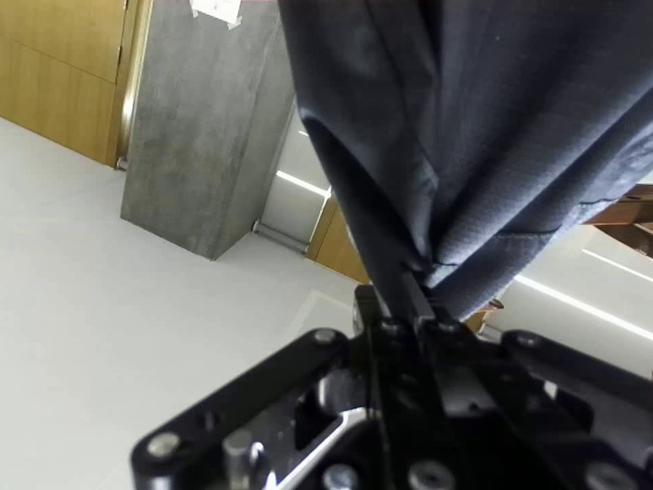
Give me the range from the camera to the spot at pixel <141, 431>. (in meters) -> approximately 1.420 m
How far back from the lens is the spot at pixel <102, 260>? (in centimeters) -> approximately 207.8 cm
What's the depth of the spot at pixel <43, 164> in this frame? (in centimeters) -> approximately 265.2 cm
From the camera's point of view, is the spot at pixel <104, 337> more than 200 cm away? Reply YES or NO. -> NO
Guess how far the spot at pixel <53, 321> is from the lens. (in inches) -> approximately 65.9 in
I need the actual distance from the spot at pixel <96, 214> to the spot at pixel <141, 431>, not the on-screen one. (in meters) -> approximately 1.373 m
